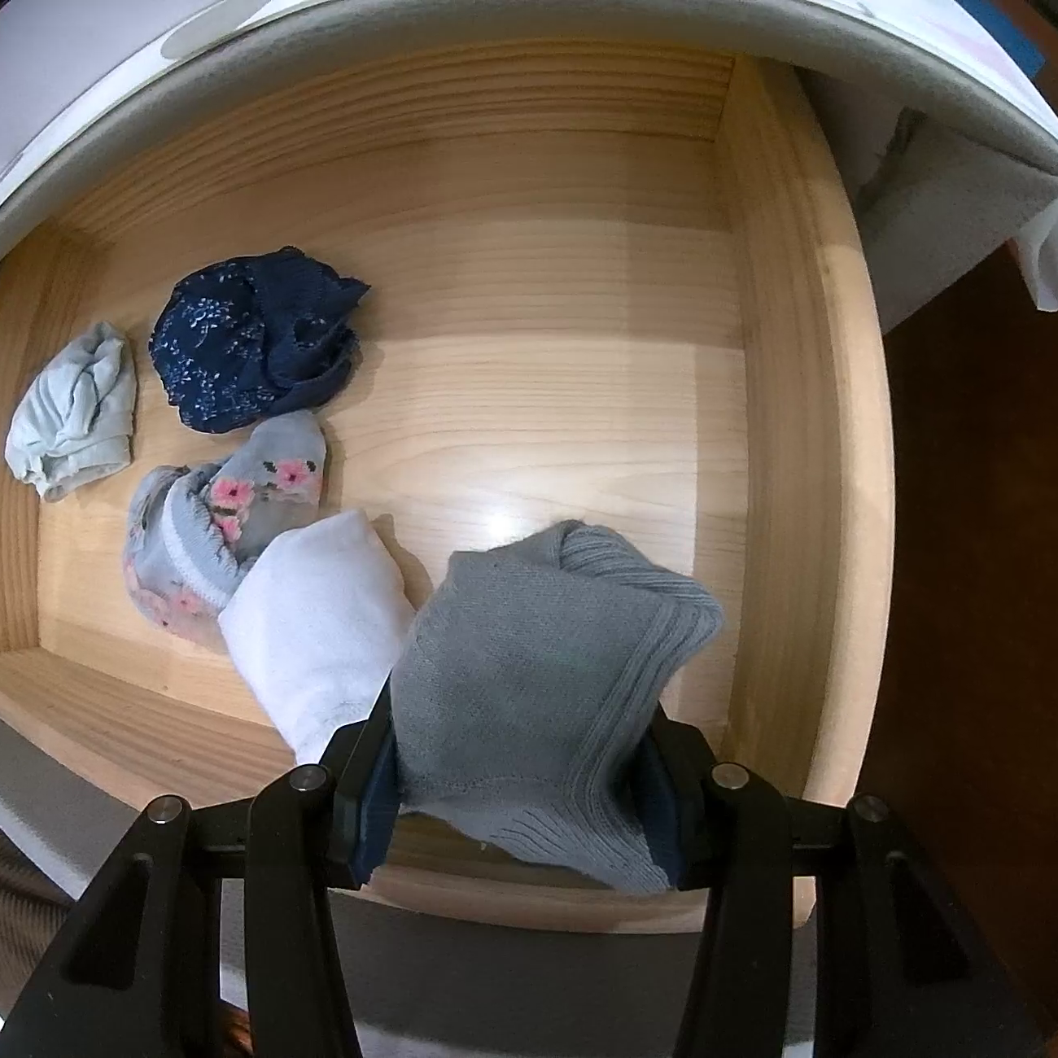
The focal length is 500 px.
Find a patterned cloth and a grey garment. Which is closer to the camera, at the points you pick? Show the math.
Patterned cloth: at (252, 339), depth ≈ 15.1 cm
Grey garment: at (537, 662), depth ≈ 8.8 cm
Compare the depths: 8.8 < 15.1
Answer: grey garment
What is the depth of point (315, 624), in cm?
14.0
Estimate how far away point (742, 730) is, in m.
0.145
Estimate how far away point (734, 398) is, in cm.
16.1
